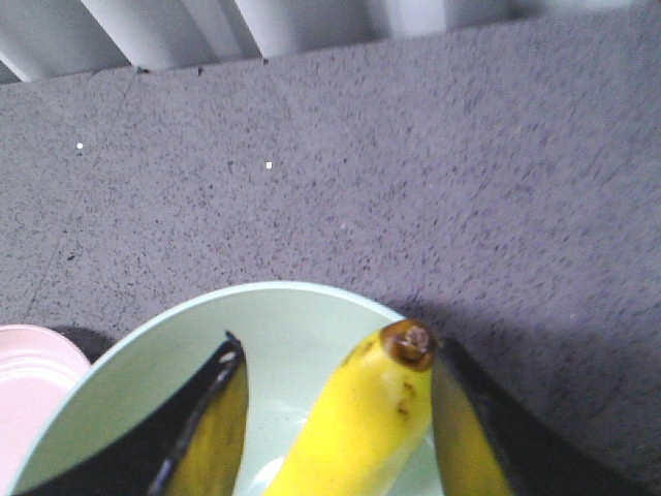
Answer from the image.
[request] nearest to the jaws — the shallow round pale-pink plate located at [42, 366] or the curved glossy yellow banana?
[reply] the curved glossy yellow banana
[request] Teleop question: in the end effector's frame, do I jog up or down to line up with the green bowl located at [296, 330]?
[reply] down
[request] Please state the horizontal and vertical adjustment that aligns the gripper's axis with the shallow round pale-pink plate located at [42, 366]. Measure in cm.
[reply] 17.8 cm left / 11.5 cm down
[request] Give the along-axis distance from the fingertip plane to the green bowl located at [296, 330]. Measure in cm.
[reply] 9.4 cm
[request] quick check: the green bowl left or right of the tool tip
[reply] left
